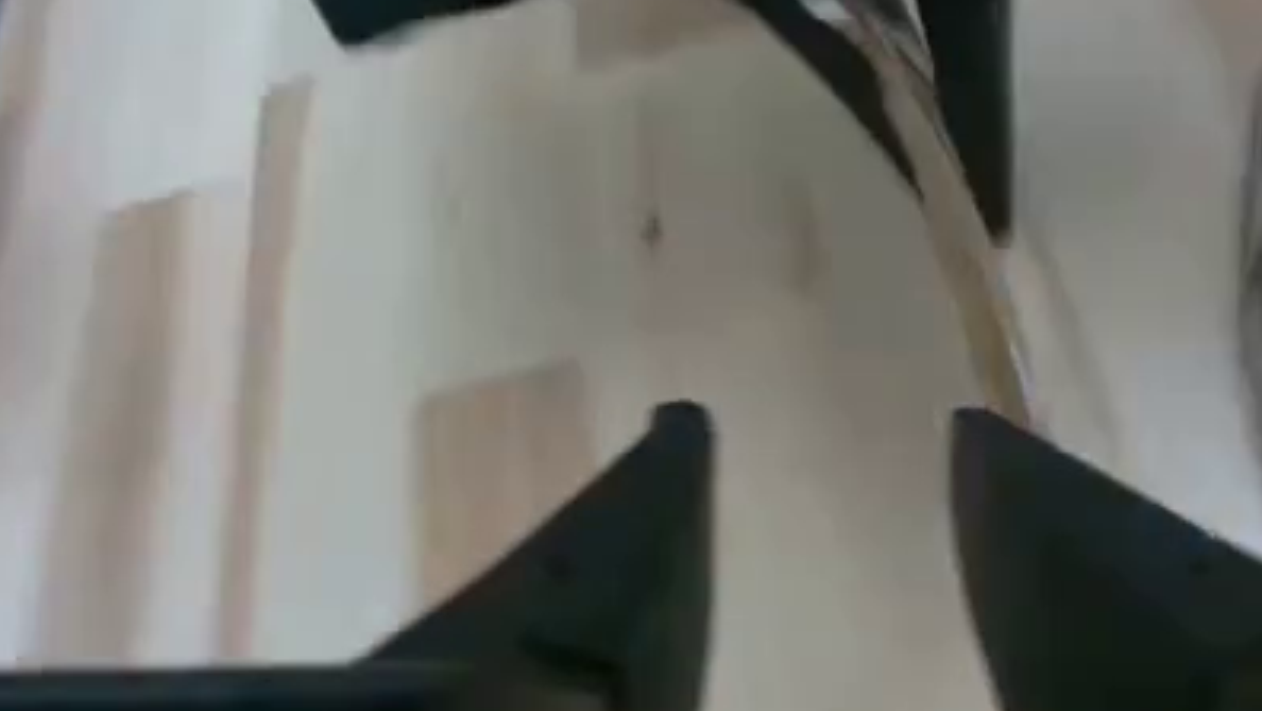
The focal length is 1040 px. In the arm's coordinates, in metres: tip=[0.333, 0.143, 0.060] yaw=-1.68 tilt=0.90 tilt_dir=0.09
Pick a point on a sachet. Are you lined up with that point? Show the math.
Sachet: pixel (951, 234)
Going straight down, the gripper lands at: (905, 597)
Error right in the image ≈ 0.015 m
Error up in the image ≈ 0.058 m
Image right, in the arm's axes = (cos(yaw), sin(yaw)) = (cos(-1.68), sin(-1.68)) = (-0.109, -0.994)
Image up, in the arm's axes = (-sin(yaw), cos(yaw)) = (0.994, -0.109)
Move = error right × image right + error up × image up = 0.015 × (-0.109, -0.994) + 0.058 × (0.994, -0.109) = (0.056, -0.021) m
New position = tip + move = (0.333, 0.143) + (0.056, -0.021) = (0.389, 0.122) m
Length of the move = √(0.056² + (-0.021)²) = 0.060 m
Lined up (within 0.02 m)? 0.060 ≥ 0.02, so no
